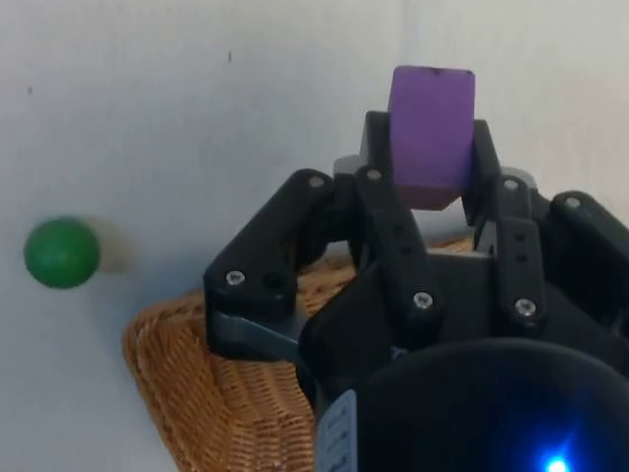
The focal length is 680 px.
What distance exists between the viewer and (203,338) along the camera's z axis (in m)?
0.49

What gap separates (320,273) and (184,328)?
0.384 feet

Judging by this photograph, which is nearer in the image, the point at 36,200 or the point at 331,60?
the point at 331,60

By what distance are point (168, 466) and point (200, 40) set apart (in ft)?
1.19

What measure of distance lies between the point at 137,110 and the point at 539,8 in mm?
228

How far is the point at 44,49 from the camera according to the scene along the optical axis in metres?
0.38

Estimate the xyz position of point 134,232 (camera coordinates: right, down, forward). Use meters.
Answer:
(-0.115, -0.002, 0.444)

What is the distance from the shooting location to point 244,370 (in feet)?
1.64

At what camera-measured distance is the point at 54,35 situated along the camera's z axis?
0.37 meters

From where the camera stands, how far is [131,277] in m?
0.46

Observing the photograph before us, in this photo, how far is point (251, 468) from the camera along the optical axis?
0.51 m

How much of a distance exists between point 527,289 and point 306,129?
28.2 cm

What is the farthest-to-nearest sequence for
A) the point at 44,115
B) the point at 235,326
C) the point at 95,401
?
the point at 95,401
the point at 44,115
the point at 235,326

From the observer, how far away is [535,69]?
389 millimetres

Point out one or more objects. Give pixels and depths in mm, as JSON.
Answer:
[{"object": "purple block", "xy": [430, 128], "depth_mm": 205}, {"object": "basket", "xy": [227, 421], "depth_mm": 519}]

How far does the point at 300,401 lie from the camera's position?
0.52 meters

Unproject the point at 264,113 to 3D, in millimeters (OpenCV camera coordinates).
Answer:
(-29, -71, 400)

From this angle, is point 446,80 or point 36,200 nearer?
point 446,80
